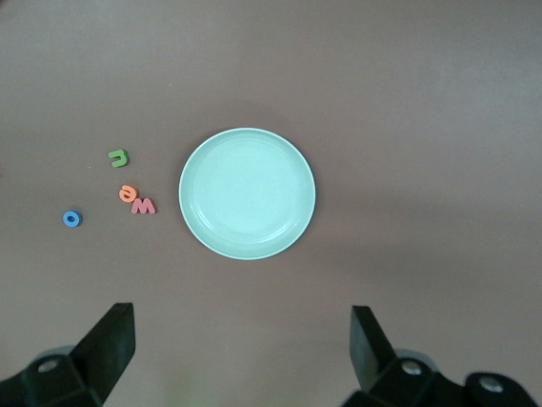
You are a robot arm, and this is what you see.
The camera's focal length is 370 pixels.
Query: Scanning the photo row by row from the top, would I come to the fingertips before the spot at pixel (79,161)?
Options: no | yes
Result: no
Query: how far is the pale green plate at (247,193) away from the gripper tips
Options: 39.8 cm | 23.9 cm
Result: 39.8 cm
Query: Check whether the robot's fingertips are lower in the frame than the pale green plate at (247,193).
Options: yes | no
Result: yes
